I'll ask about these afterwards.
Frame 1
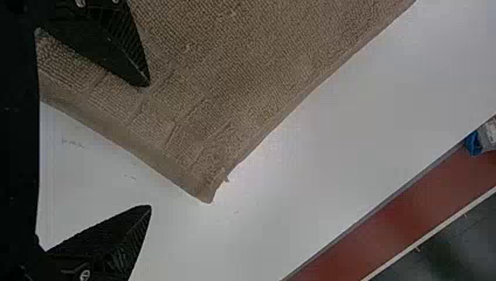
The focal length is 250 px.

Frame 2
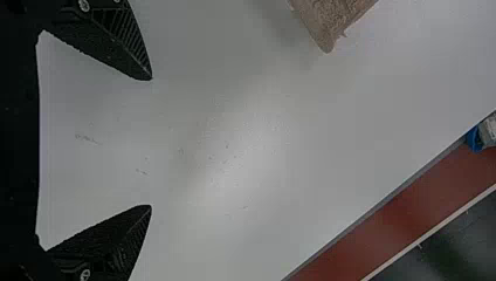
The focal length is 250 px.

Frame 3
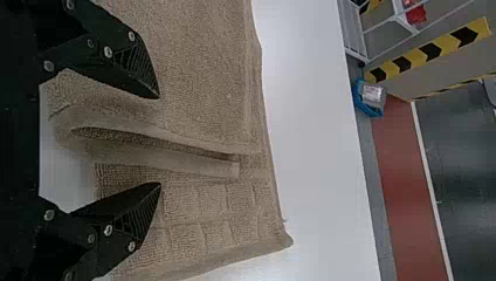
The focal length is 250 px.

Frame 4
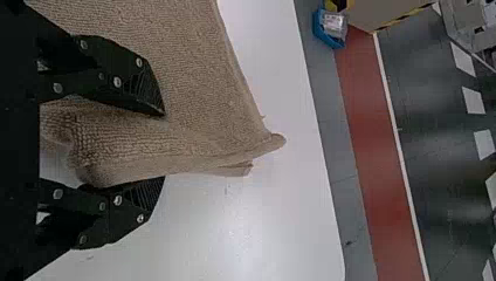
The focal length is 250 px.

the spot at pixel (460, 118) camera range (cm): 439.5
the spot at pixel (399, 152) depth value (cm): 248.8
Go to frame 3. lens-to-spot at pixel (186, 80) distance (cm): 22.4
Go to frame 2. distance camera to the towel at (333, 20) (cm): 18.0
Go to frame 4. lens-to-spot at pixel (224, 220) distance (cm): 22.7
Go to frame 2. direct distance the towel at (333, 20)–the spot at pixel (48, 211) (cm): 27.3
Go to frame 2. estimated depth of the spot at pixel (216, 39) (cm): 17.7
